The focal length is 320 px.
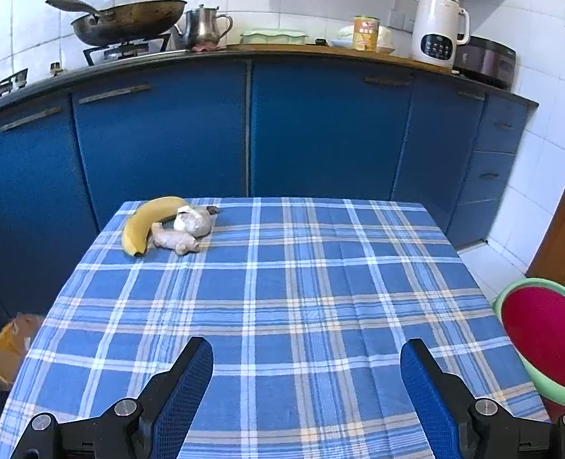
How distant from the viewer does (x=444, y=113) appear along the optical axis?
0.882 metres

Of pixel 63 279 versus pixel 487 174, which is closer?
pixel 63 279

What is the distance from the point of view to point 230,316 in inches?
12.80

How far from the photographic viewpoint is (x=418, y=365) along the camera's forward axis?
90mm

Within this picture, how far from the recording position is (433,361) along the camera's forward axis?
9.0 centimetres

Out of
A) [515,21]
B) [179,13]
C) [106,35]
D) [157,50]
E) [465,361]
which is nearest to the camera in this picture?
[465,361]

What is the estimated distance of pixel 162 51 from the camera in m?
0.741

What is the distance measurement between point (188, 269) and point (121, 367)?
0.156 metres

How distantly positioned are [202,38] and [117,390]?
0.993 meters

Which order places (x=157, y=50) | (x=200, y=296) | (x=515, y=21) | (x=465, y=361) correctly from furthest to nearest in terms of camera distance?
(x=515, y=21)
(x=157, y=50)
(x=200, y=296)
(x=465, y=361)

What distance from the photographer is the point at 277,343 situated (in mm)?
296

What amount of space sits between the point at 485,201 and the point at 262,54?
117.8 cm

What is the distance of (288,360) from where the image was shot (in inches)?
11.00

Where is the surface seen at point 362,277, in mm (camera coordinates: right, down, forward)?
(99, 58, 381)

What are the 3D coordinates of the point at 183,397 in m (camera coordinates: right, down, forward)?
(-0.031, 0.049, 0.083)

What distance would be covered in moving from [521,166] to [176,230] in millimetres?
1477

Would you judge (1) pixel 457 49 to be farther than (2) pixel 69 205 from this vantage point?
Yes

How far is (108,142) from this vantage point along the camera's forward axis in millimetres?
583

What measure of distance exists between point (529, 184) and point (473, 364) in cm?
132.4

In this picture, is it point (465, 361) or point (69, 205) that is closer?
point (465, 361)

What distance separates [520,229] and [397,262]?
1.278 meters

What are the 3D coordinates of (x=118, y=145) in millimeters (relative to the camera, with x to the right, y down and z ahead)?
(-347, -182, 597)

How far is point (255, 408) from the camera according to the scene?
23.5 cm
